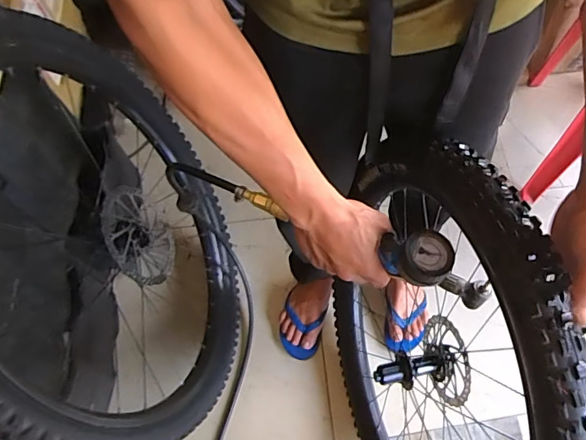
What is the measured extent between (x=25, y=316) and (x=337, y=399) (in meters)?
0.618

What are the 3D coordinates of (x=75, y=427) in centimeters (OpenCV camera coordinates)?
(-28.4, 28.3, 66.8)

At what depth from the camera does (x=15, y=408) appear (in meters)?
0.602

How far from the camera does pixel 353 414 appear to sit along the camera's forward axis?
1.020 meters

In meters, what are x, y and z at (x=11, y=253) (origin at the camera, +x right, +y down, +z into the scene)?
(-0.400, 0.056, 0.779)

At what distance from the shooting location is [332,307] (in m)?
1.096

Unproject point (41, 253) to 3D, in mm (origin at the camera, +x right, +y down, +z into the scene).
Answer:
(-459, 72, 994)

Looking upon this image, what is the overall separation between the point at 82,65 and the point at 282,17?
21.74 inches

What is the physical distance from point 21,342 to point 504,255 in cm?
78.1

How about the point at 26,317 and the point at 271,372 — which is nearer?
the point at 26,317

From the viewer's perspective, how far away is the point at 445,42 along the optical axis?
507 millimetres

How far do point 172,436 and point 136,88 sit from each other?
2.219 ft

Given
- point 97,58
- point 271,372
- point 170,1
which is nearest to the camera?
point 170,1

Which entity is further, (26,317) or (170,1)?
(26,317)

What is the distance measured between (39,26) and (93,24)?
605 mm

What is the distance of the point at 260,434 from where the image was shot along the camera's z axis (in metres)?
1.036

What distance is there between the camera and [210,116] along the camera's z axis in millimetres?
424

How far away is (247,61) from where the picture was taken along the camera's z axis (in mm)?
429

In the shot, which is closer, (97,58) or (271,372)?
(97,58)

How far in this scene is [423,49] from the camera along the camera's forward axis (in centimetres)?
51.3

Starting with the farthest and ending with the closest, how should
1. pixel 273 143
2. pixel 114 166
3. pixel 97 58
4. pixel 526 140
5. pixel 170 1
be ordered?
pixel 526 140 > pixel 114 166 > pixel 97 58 > pixel 273 143 > pixel 170 1

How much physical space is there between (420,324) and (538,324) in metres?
0.691

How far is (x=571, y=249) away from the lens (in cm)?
41.3
